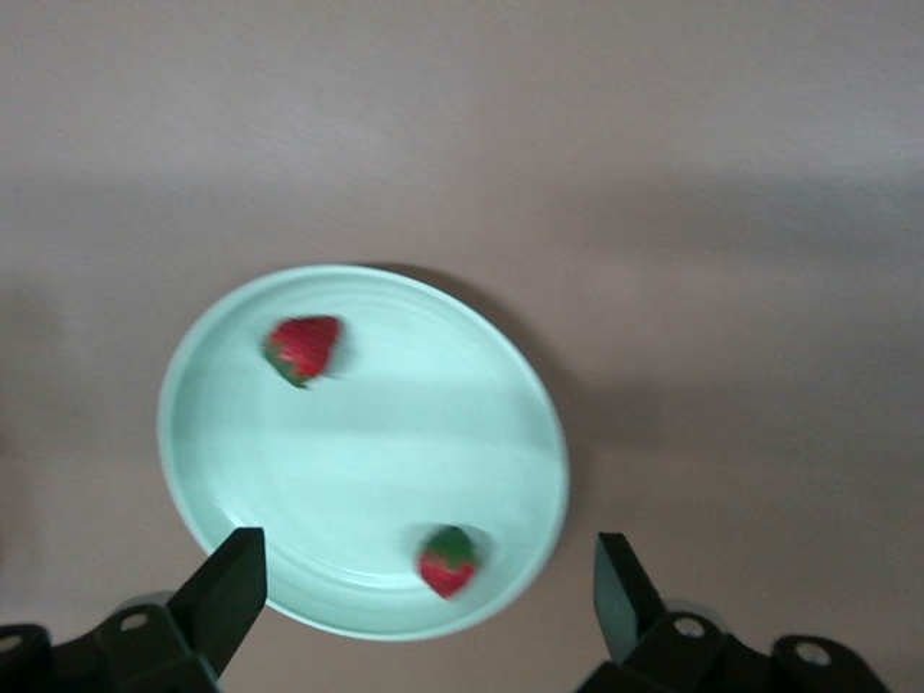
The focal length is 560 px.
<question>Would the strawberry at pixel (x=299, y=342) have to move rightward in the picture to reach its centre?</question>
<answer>yes</answer>
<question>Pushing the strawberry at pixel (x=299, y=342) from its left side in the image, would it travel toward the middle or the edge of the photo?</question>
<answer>the middle</answer>
